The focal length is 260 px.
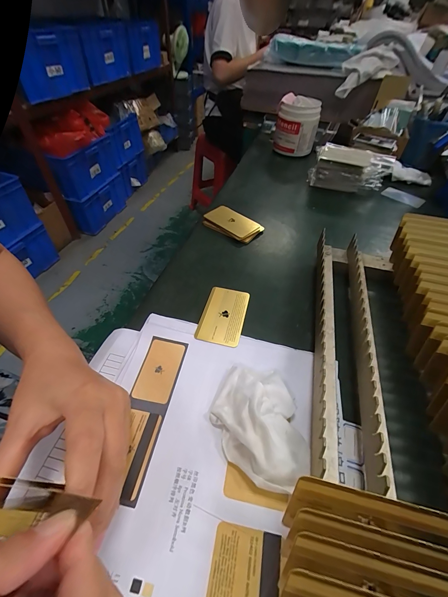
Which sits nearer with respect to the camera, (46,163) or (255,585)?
(255,585)

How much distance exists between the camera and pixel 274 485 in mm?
192

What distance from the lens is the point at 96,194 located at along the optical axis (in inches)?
60.39

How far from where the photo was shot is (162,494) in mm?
201

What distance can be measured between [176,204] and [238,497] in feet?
6.321

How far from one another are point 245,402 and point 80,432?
12.7cm

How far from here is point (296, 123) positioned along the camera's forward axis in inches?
22.98

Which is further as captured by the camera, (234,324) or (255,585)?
(234,324)

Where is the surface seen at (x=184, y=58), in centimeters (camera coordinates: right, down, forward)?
(-31.5, -191.9, 211.2)

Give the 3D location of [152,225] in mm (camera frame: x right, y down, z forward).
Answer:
(-473, -480, 1744)

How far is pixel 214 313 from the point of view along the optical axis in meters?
0.316

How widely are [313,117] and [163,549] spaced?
740 millimetres

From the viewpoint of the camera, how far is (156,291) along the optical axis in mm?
335

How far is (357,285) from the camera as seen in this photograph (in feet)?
0.998

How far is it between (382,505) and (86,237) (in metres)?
1.760

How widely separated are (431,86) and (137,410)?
153.7 cm

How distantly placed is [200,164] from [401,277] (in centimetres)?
163.2

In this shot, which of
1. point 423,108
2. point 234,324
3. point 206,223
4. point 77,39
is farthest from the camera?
point 77,39

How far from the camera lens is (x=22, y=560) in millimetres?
102

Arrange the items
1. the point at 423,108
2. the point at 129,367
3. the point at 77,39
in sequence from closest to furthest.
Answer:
the point at 129,367 < the point at 423,108 < the point at 77,39

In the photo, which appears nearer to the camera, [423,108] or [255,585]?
[255,585]

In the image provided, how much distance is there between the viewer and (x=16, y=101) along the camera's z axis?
3.594 feet

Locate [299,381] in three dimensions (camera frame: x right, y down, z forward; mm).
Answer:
(74, 81, 259)
